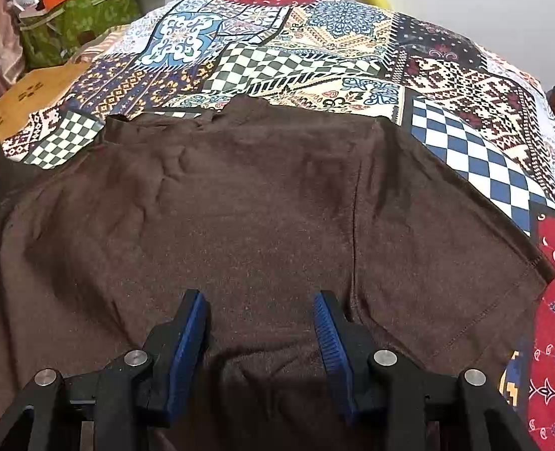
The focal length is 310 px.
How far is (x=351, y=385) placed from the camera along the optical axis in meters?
0.070

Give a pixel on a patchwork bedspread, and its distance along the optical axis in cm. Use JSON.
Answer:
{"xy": [466, 103], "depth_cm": 30.6}

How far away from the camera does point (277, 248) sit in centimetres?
13.6

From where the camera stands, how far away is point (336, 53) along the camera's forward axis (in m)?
0.366

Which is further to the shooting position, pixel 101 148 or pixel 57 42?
pixel 57 42

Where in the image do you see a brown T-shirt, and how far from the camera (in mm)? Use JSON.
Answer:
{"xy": [247, 202], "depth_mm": 153}

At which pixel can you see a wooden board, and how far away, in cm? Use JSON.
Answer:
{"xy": [15, 103], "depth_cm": 49.0}

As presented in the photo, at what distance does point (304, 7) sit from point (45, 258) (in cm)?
51.5

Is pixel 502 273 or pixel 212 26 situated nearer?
pixel 502 273

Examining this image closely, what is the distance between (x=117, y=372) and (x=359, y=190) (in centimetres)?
12.9

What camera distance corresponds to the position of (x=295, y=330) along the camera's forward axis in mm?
108

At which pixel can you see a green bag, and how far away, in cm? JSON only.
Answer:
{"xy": [76, 22], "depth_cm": 91.0}

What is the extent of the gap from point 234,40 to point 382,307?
1.335 ft

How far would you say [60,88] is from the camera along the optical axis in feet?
1.615

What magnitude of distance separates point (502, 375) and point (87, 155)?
30.2 cm

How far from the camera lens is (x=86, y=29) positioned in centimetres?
96.3

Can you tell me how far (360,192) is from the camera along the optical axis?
5.87 inches

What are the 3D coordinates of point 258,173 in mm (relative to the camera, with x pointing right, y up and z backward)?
(-10, 29, -168)

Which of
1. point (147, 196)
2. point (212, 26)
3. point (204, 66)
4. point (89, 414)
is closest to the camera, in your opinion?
point (89, 414)

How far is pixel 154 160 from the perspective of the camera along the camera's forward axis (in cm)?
18.8

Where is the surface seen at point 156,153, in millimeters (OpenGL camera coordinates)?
(-81, 49, -194)
